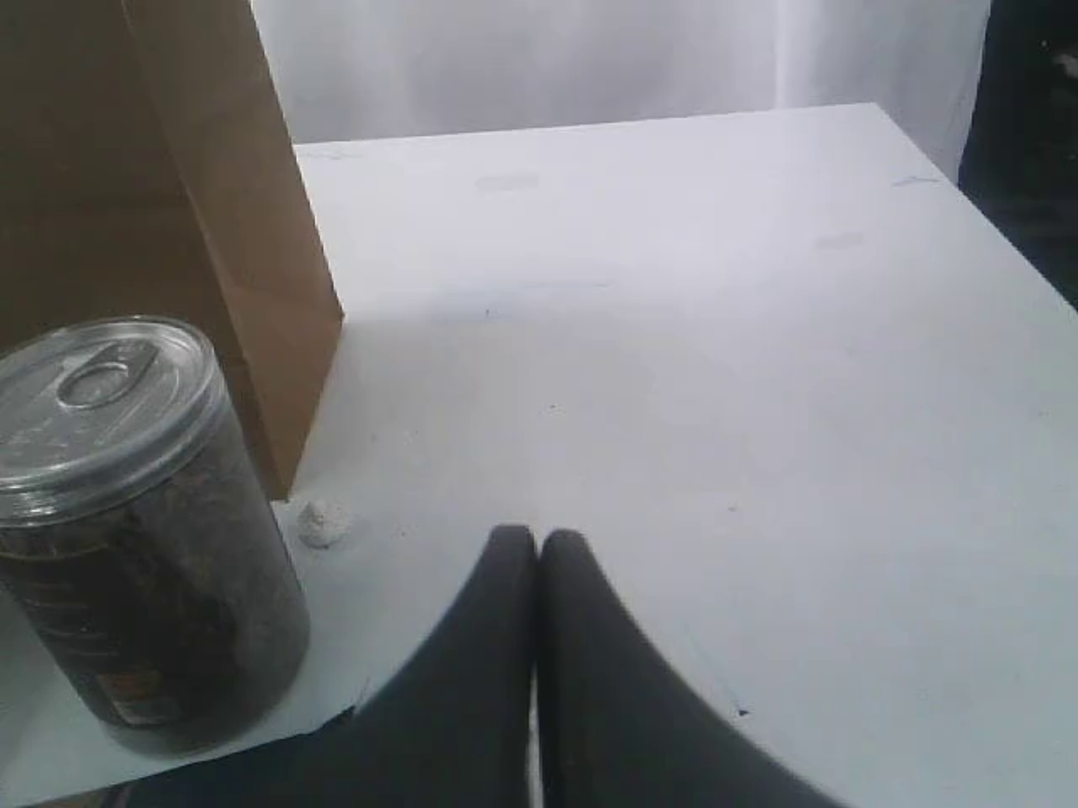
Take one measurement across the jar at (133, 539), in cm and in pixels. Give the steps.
True size ≈ 13.9 cm
Edges: (57, 332), (209, 744)
Size in pixels = √((209 − 57)² + (744 − 332)²) = 439 px
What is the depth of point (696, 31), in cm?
75.0
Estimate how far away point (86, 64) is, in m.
0.258
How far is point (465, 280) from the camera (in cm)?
50.9
